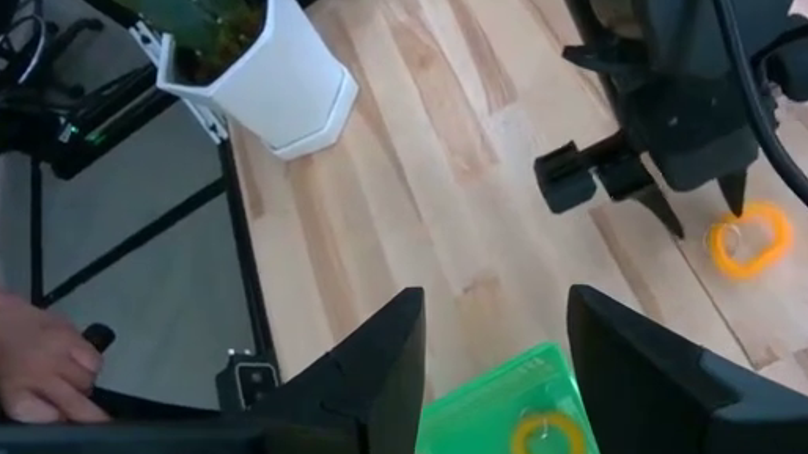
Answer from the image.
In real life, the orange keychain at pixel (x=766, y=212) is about 5.8 cm long.
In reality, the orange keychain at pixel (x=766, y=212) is 4.1 cm wide.
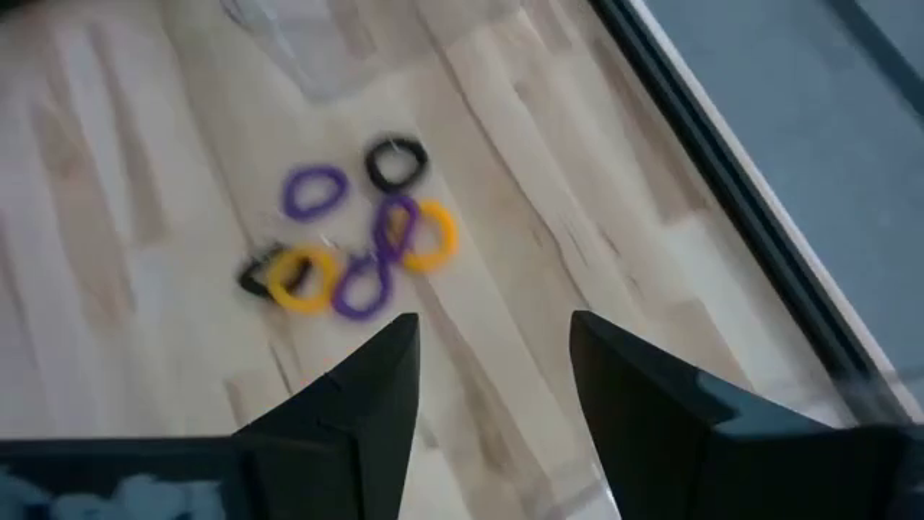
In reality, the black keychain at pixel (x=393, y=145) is 4.9 cm wide.
